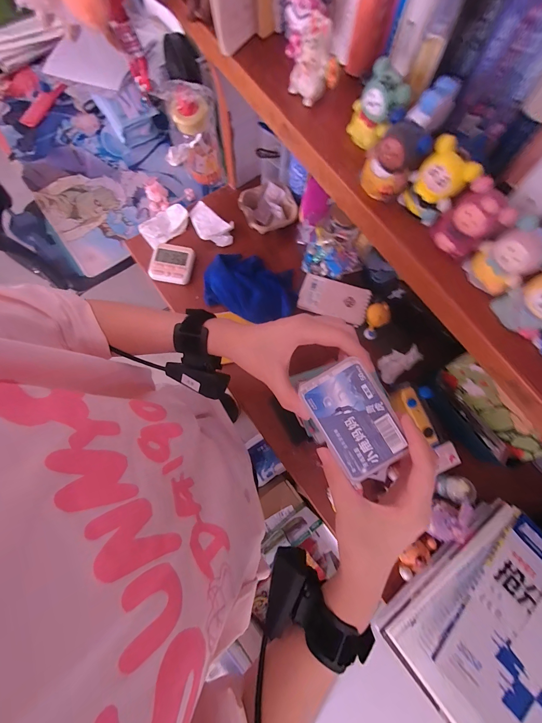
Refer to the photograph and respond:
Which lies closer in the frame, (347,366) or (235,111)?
(347,366)

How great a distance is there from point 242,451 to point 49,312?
0.339m

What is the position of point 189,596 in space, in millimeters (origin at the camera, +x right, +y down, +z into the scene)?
(-57, 165, 204)

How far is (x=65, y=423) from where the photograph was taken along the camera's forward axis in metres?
0.196

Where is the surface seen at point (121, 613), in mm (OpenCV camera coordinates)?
(-85, 143, 165)

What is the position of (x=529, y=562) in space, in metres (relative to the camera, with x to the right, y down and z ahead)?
(0.401, 0.311, 0.451)

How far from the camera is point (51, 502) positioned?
0.164 m

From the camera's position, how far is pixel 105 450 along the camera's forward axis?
0.211m

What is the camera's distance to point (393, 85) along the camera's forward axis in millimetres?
222

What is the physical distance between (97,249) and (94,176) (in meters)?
0.225

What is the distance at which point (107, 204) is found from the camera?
72.1 centimetres

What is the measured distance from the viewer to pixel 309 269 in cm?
60.4

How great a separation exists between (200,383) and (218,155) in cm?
60.9

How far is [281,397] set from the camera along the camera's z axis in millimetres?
266

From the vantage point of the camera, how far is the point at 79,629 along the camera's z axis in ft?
0.483

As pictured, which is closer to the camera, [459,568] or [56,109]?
[459,568]

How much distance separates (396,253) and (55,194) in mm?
860

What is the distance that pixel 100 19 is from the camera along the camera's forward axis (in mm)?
281

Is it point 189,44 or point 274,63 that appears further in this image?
point 189,44

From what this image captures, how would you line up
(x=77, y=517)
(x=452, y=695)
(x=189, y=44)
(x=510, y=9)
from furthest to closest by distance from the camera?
1. (x=189, y=44)
2. (x=452, y=695)
3. (x=510, y=9)
4. (x=77, y=517)

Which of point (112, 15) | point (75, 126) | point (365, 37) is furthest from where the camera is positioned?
point (75, 126)

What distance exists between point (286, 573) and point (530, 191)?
1.187 feet

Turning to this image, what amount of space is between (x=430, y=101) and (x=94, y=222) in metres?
0.755
